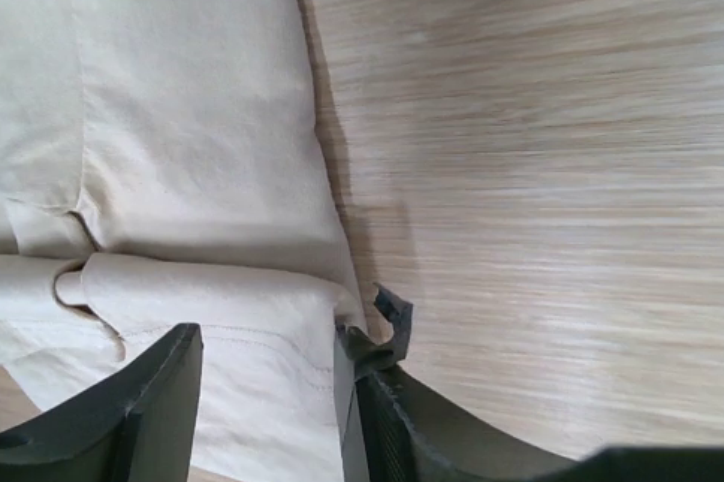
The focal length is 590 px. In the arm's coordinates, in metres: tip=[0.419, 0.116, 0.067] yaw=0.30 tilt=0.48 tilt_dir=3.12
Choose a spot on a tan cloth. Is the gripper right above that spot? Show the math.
Tan cloth: pixel (72, 81)
Where the gripper would land: (338, 226)
Offset right in the image ~ -0.091 m
Offset up in the image ~ 0.032 m
Image right, in the arm's axes = (cos(yaw), sin(yaw)) = (cos(0.30), sin(0.30)) = (0.955, 0.296)
Image up, in the arm's axes = (-sin(yaw), cos(yaw)) = (-0.296, 0.955)
Move = offset right * image right + offset up * image up = -0.091 * (0.955, 0.296) + 0.032 * (-0.296, 0.955) = (-0.096, 0.004) m
Goal = tip + move = (0.419, 0.116) + (-0.096, 0.004) = (0.323, 0.120) m
Length of the move = sqrt((-0.096)**2 + 0.004**2) = 0.096 m
Lined up (within 0.02 m)? 0.096 >= 0.02, so no
